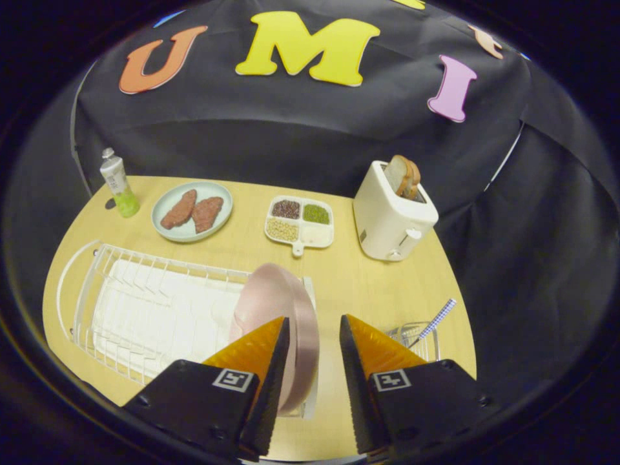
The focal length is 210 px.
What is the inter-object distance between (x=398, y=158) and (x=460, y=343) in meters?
0.568

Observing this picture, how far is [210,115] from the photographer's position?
481mm

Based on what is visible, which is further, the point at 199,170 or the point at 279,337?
the point at 199,170

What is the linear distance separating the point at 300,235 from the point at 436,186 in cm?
61.9

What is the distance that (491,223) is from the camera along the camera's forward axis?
2.075 feet

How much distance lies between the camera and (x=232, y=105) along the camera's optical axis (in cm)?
46.8

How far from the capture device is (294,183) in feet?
2.333

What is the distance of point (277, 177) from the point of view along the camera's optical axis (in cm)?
69.3

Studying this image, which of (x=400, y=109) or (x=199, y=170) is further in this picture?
(x=199, y=170)

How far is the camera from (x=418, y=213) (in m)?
0.380

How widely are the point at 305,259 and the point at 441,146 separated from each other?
648mm

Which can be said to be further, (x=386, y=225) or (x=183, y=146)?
(x=183, y=146)

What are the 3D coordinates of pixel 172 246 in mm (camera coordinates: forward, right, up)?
(401, -316, -34)

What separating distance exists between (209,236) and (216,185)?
20.6 cm

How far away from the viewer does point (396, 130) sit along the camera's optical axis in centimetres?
54.4

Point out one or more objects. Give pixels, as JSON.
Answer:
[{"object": "pink plate", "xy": [278, 310]}]

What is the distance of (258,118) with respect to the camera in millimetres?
515

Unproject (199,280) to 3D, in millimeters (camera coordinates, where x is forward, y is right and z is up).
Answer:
(354, -215, -105)
